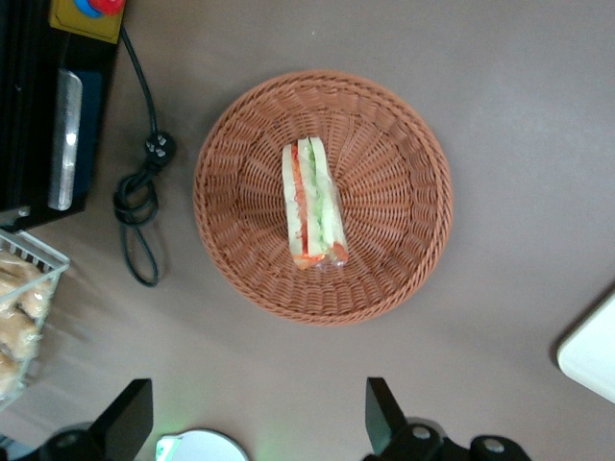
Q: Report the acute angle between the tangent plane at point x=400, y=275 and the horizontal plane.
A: Approx. 58°.
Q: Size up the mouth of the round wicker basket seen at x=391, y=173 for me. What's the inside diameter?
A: Approx. 27.3 centimeters.
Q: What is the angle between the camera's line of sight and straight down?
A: Approx. 20°.
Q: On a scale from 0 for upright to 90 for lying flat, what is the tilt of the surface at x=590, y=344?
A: Approx. 88°.
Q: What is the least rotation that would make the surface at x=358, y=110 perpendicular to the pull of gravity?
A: Approx. 58°.
